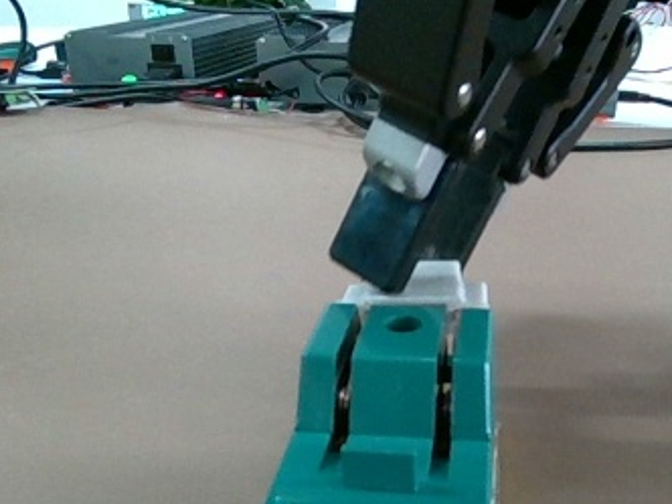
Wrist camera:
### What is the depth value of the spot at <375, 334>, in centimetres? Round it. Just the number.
18

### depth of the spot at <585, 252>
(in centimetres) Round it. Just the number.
35

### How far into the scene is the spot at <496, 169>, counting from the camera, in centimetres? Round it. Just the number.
21

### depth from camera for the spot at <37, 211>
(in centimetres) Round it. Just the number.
43

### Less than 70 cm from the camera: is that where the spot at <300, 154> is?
Yep.

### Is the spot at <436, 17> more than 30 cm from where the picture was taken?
Nope.

